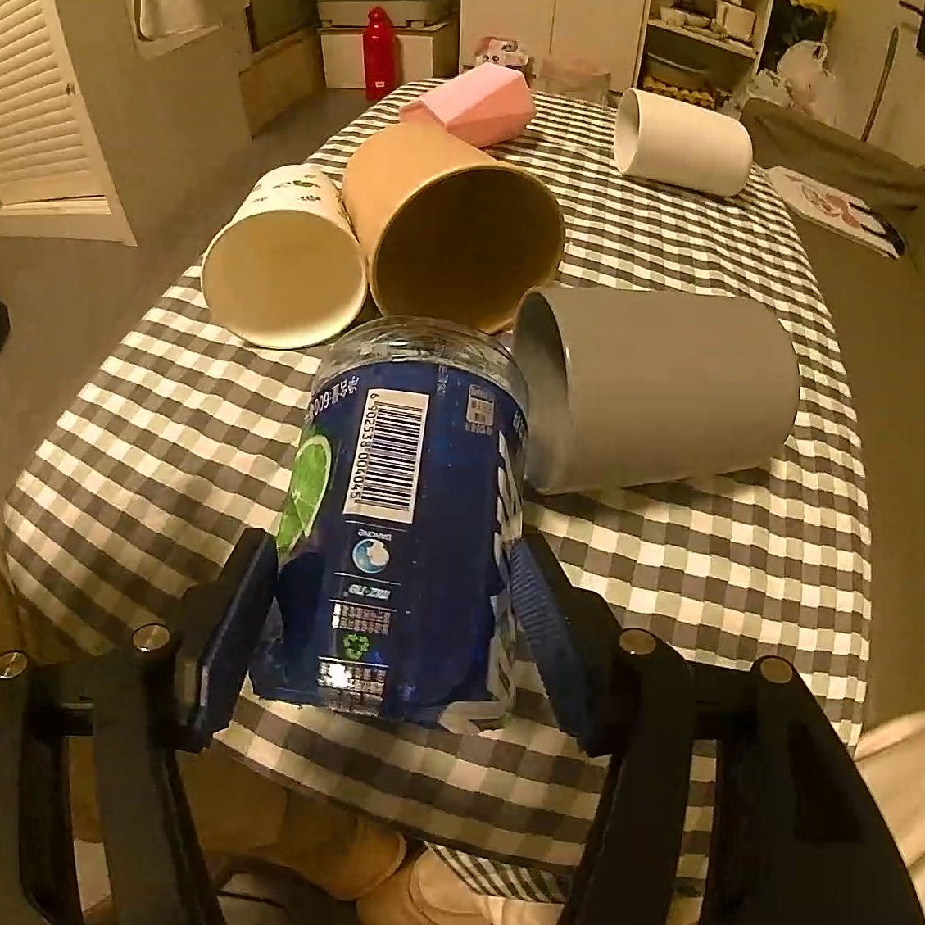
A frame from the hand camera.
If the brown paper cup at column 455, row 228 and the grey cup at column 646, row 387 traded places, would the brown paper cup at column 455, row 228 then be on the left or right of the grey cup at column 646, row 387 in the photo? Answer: Right
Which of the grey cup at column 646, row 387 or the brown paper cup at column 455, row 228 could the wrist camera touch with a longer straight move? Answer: The brown paper cup
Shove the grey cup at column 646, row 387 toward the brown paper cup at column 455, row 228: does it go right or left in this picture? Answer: Left
